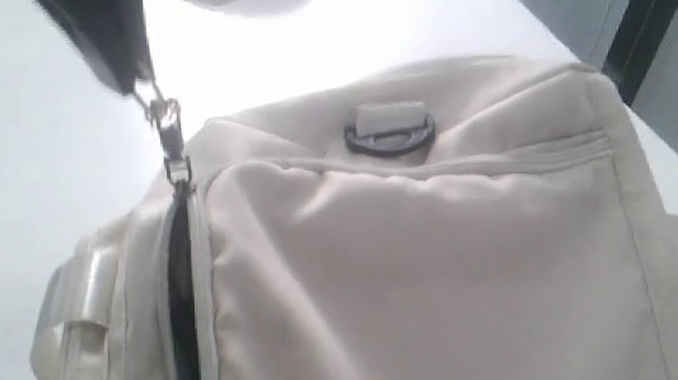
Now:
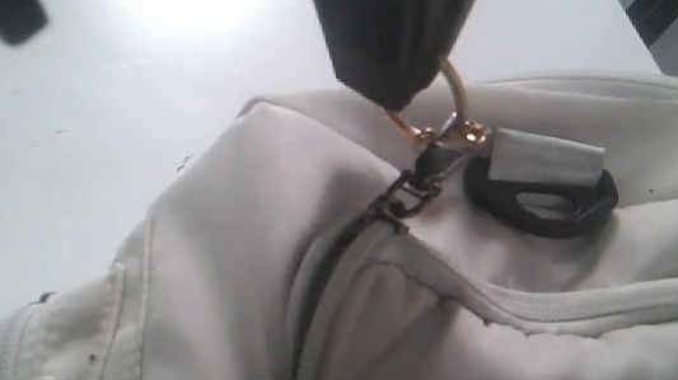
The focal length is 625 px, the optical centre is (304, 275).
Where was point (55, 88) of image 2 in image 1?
[132, 189]
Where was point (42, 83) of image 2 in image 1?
[124, 188]
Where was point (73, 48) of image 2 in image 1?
[141, 164]
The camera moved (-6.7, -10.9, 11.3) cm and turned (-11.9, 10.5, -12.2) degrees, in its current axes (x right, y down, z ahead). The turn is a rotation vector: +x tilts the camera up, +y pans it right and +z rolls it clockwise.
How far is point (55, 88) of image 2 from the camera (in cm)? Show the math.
Same point in image 1: (132, 189)
Lens distortion: small
Without the rotation = (132, 189) rotated by (11.9, -10.5, 12.2) degrees = (27, -13)
Parallax in y = -13 - 88 = -101 px
Pixels from centre = -13 - 275 = -288 px
Depth = (focal length * move down - pixels from centre * move ahead) / parallax = (625 * (-10.9) - (-288) * 11.3) / (-101) = (-6812.5 - (-3254.4)) / (-101) = -3558.1 / (-101) = 35.2 cm
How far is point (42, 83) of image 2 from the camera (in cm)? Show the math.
Same point in image 1: (124, 188)
Lens distortion: small
Without the rotation = (124, 188) rotated by (11.9, -10.5, 12.2) degrees = (17, -17)
Parallax in y = -17 - 83 = -100 px
Pixels from centre = -17 - 275 = -292 px
Depth = (focal length * move down - pixels from centre * move ahead) / parallax = (625 * (-10.9) - (-292) * 11.3) / (-100) = (-6812.5 - (-3299.6)) / (-100) = -3512.9 / (-100) = 35.1 cm
